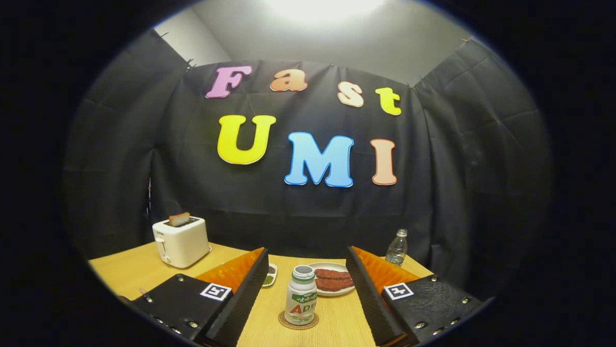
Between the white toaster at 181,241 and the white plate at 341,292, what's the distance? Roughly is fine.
49 cm.
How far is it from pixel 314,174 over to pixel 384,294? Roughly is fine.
75 cm.
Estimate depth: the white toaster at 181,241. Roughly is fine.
35 cm.
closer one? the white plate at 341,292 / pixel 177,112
The white plate at 341,292.
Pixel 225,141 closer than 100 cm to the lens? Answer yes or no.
Yes.
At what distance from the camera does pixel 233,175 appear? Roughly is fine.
77 cm.
